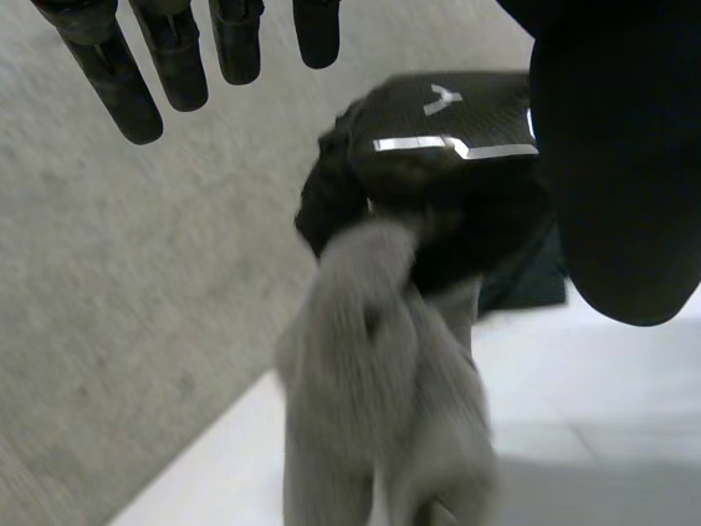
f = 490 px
Now find how far the spot at pixel (680, 475) is from the spot at pixel (538, 387).
A) 6.7 cm B) 14.1 cm C) 3.2 cm
Answer: B) 14.1 cm
Now find how far the spot at pixel (98, 291) is from the spot at pixel (512, 520).
A) 53.9 cm B) 200.3 cm C) 129.3 cm D) 83.5 cm
Answer: A) 53.9 cm
Now find how far the spot at pixel (87, 352) is from the spot at pixel (389, 29).
A) 219.7 cm B) 104.9 cm
Answer: B) 104.9 cm
Need the farther of the spot at pixel (512, 520) and the spot at pixel (87, 352) from the camera.
A) the spot at pixel (87, 352) B) the spot at pixel (512, 520)
Answer: A) the spot at pixel (87, 352)
